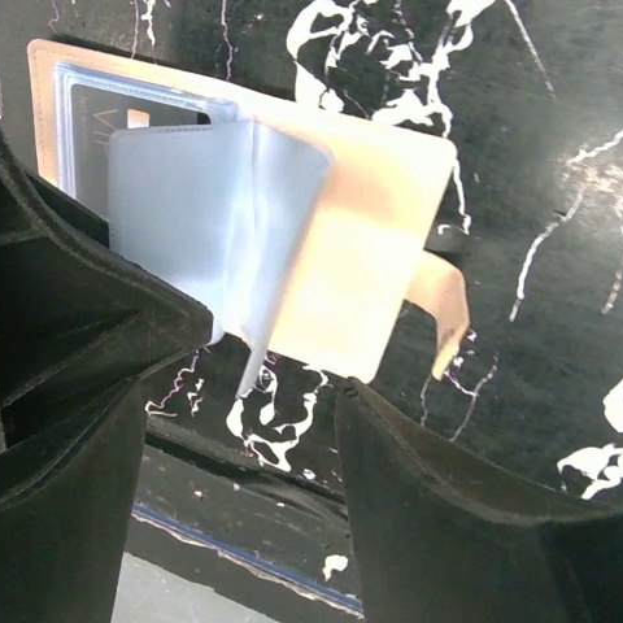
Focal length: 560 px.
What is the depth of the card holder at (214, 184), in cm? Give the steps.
Actual size ≈ 7.3 cm
Opposite edges: (108, 210), (290, 273)
Size in pixels = √((290 - 108)² + (273 - 210)²) = 193 px
Distance from the camera = focal length · actual size / size in pixels = 560 · 7.3 / 193 = 21.2 cm
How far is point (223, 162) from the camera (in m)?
0.201
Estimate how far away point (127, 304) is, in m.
0.156
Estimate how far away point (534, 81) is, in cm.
16.5
